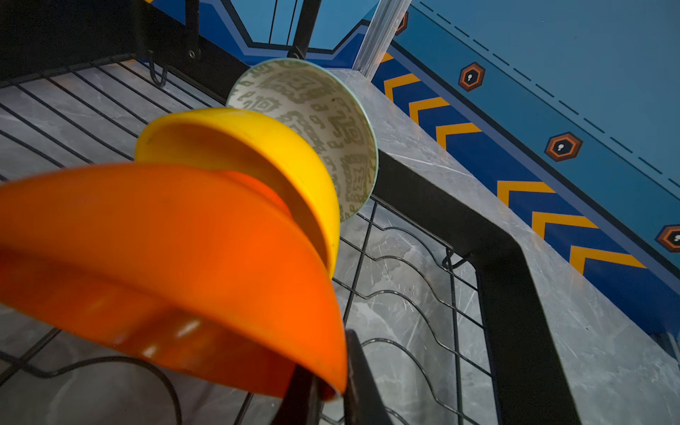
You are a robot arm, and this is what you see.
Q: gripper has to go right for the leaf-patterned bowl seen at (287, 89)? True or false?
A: false
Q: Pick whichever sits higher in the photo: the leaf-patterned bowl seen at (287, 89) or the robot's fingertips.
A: The leaf-patterned bowl seen at (287, 89) is higher in the photo.
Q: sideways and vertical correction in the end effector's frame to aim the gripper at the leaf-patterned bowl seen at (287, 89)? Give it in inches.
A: It's 1.4in to the left and 3.2in up.
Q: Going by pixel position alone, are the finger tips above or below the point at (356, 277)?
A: In the photo, the finger tips are below the point at (356, 277).
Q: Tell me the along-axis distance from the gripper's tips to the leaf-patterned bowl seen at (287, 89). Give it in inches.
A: Estimated 5.0in.
